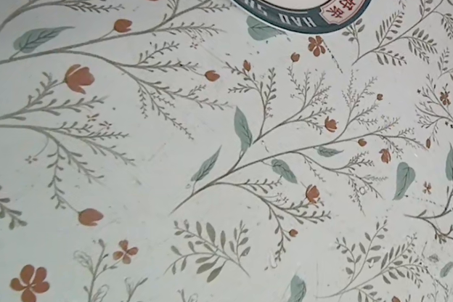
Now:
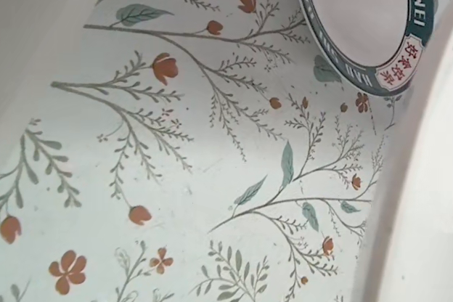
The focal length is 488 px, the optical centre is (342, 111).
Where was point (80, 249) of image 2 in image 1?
[37, 261]
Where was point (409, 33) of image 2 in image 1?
out of view
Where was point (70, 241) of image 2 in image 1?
[24, 257]
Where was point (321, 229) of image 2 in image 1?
[300, 180]
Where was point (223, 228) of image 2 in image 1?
[185, 206]
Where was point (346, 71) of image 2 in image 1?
[281, 21]
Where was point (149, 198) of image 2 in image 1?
[96, 200]
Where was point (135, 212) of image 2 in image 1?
[85, 215]
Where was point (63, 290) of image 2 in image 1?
[30, 301]
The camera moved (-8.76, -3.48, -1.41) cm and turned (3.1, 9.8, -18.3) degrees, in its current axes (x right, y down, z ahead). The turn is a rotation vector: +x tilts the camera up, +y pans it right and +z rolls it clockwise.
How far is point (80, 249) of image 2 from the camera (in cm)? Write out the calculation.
Match in image 1: (37, 261)
Lens distortion: small, but non-square pixels can throw off triangulation
Depth ≈ 22.7 cm
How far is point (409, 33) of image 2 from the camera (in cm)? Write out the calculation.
Match in image 1: out of view, so can't triangulate
Depth ≈ 43.9 cm
